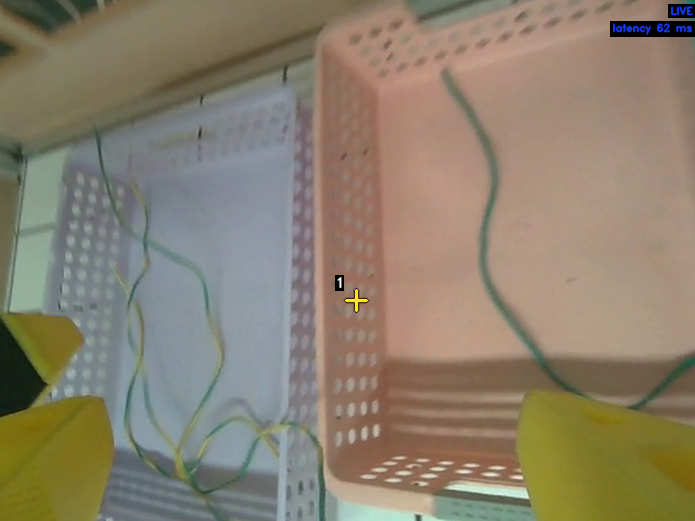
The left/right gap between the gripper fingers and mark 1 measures 3.3 centimeters to the right.
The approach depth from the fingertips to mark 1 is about 22.2 centimeters.
